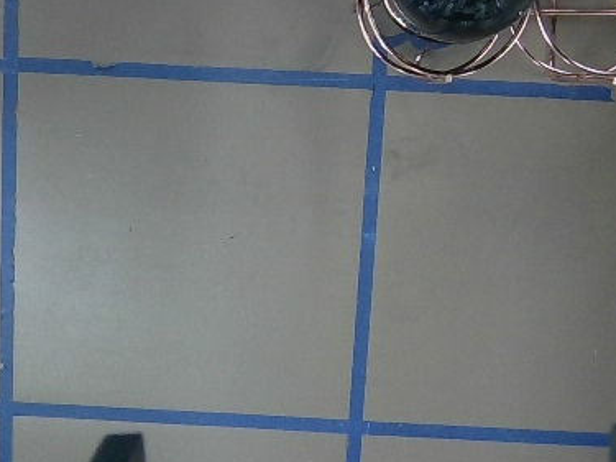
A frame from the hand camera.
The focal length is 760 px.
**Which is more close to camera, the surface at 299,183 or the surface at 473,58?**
Looks like the surface at 473,58.

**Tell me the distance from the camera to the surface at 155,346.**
About 53.6 cm.

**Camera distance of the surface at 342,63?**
Somewhere near 49.3 cm.

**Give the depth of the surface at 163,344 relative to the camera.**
Around 53.6 cm.

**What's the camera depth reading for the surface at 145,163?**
Approximately 51.0 cm.

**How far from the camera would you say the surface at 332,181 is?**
About 50.9 cm from the camera.

